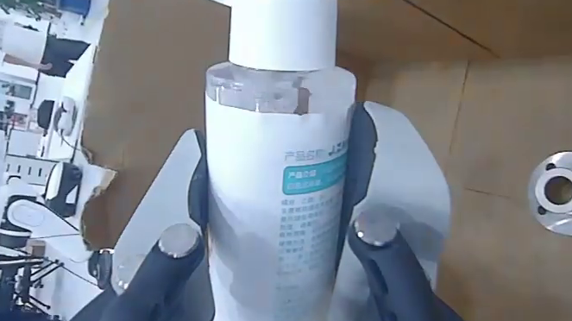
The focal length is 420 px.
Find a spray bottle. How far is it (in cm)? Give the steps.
Pixel: (279, 103)
Edges: (205, 116), (349, 116)
Size in pixels = 349 - 205 = 144 px
Physical size ~ 3.7 cm
Depth = focal length * physical size / size in pixels = 420 * 3.7 / 144 = 10.8 cm
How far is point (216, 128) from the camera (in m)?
0.11
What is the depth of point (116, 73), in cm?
33.3
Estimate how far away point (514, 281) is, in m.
0.29
